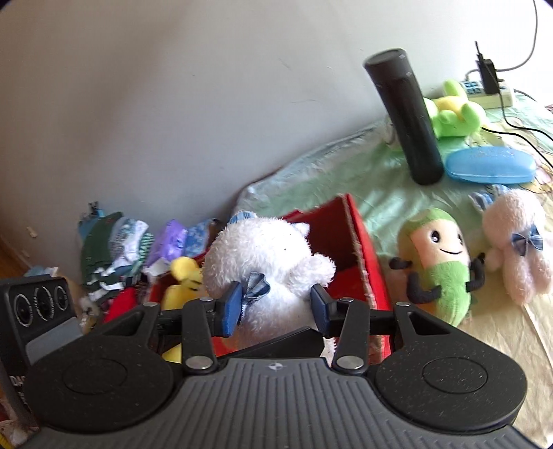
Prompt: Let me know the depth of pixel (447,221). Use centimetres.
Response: Approx. 21.7 cm.

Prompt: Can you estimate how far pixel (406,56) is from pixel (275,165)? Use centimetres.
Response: Approx. 45.0 cm.

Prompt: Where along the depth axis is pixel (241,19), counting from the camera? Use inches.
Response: Approx. 15.8 in.

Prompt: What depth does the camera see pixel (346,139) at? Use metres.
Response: Approx. 0.541 m.

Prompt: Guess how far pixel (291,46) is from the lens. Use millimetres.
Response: Approx. 438 mm.

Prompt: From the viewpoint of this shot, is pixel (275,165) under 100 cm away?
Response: Yep.

